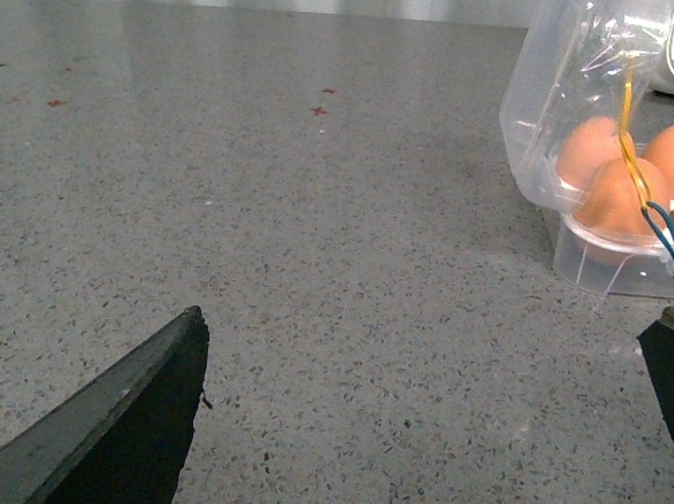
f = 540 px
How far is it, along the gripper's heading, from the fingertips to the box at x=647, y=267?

Roughly 125 millimetres

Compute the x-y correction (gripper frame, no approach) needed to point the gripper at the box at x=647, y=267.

Right: 117 millimetres, down: 76 millimetres

